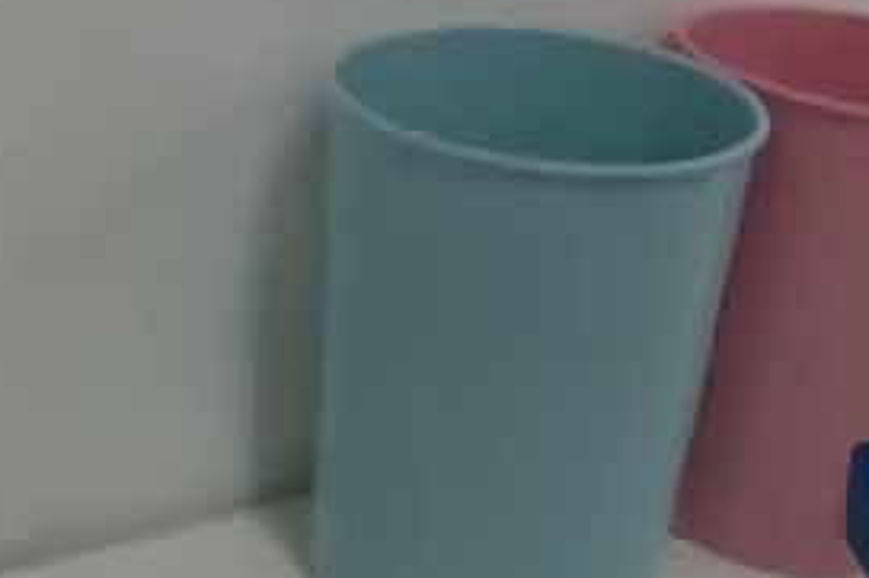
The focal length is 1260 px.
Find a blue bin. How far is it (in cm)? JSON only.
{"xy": [522, 292], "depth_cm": 42.2}
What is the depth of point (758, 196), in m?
0.50
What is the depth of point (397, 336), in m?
0.44
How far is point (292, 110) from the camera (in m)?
0.51
